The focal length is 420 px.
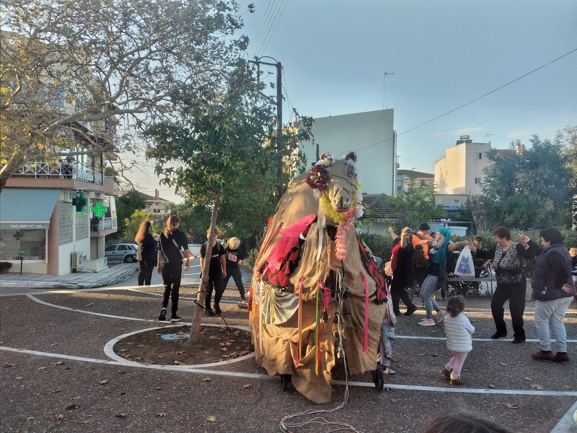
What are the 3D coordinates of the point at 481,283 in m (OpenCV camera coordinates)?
(5.65, 1.97, 12.36)

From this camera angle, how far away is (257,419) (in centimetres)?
438

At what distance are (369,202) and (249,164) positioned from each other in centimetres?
2252

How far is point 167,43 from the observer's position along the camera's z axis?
9.23 m

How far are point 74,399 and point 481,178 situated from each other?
47520mm

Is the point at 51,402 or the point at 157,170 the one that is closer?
the point at 51,402

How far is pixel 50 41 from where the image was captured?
8664mm

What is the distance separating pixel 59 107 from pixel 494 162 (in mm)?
30745

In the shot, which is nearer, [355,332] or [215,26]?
[355,332]

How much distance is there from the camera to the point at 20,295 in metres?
11.1

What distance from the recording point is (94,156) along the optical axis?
37.7ft

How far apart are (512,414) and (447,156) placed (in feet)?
162

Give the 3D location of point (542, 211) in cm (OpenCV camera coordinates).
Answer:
(1683, -33, 2805)

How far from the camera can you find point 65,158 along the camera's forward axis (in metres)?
11.6

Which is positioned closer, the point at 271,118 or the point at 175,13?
the point at 271,118

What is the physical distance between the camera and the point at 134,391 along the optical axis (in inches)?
198

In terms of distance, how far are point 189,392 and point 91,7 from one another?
779 cm

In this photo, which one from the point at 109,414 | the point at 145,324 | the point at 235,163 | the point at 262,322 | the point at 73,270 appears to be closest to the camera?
the point at 109,414

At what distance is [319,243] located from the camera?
4.91 m

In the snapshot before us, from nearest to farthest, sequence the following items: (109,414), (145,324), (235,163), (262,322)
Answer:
(109,414) < (262,322) < (235,163) < (145,324)

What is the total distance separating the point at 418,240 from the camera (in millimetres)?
9781

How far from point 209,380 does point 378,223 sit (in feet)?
69.0

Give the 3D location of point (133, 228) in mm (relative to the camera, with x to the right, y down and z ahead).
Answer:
(-12959, 989, 35344)
